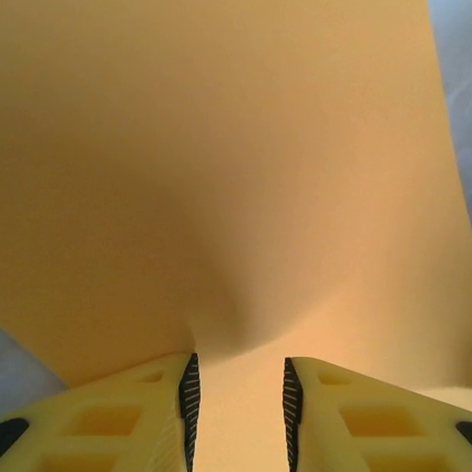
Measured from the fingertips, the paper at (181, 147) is 5.1 cm away.
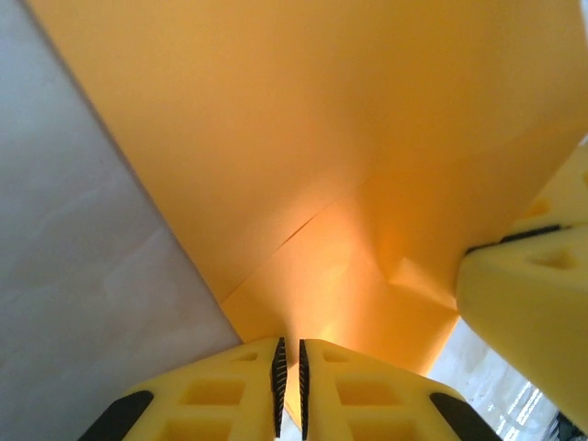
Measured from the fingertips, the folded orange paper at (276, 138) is 5.5 cm away.
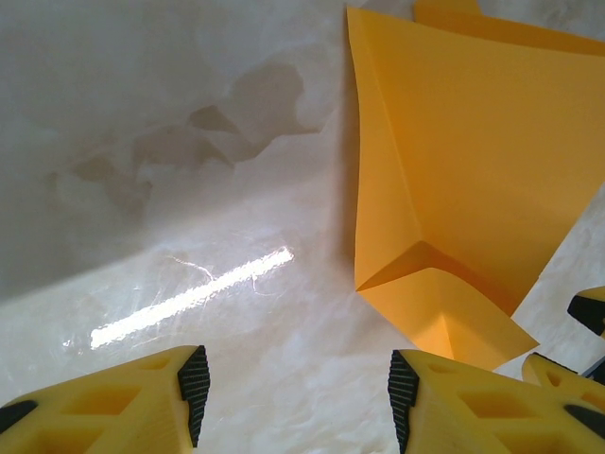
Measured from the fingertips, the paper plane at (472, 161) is 9.6 cm away.
